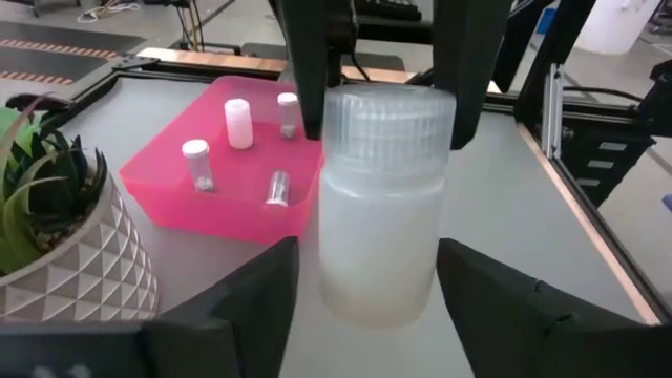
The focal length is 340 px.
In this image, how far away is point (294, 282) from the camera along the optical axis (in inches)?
3.88

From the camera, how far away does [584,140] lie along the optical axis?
59.3 cm

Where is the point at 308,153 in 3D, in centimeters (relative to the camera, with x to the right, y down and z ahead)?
(-4.2, -5.2, 46.7)

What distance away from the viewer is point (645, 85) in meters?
2.94

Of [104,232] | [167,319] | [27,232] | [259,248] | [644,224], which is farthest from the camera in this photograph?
[644,224]

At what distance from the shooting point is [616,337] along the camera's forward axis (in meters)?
0.05

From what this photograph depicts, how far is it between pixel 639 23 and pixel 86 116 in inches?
178.66

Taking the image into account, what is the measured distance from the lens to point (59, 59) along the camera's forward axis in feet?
8.19

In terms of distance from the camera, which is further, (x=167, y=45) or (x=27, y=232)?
(x=167, y=45)

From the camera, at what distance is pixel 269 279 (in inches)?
2.97

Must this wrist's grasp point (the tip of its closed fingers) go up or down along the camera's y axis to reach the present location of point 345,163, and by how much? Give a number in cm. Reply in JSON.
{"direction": "up", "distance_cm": 2.5}

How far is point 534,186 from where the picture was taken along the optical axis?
45.3 cm

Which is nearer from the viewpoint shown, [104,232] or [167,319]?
[167,319]

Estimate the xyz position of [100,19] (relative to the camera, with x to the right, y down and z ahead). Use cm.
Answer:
(-223.7, -161.8, 315.1)

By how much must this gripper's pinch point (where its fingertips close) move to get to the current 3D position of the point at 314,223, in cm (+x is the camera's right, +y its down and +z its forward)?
(-3.7, 1.5, 26.4)

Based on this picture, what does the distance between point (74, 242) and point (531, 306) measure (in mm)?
221

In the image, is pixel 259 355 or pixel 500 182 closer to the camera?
pixel 259 355

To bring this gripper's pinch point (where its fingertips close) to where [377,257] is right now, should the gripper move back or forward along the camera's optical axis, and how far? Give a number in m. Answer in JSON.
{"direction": "back", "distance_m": 0.034}

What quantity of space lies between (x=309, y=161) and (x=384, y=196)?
39.1cm

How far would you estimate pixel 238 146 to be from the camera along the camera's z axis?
46.0 cm

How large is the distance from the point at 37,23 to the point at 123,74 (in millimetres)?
3507

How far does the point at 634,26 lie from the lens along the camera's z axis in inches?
128.91

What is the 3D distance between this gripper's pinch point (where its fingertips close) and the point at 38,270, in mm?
179

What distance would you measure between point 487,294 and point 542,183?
1.496 ft

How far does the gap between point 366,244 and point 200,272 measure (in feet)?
0.93

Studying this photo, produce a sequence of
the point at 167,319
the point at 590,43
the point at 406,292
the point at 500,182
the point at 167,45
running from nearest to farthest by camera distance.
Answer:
the point at 167,319
the point at 406,292
the point at 500,182
the point at 167,45
the point at 590,43

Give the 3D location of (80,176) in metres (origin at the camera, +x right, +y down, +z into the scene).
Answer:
(-0.157, -0.009, 0.204)
